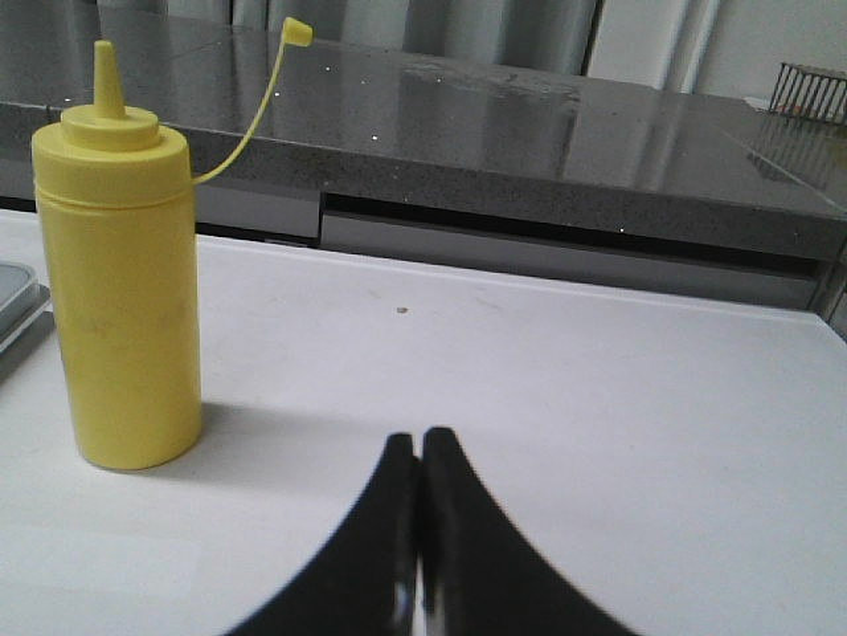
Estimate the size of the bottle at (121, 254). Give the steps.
Real size ≈ 19.9 cm
Opposite edges: (95, 43), (148, 465)
Size in pixels = √((148 − 95)² + (465 − 43)²) = 425 px
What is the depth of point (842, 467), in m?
0.413
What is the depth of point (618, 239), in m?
0.603
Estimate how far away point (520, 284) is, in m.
0.581
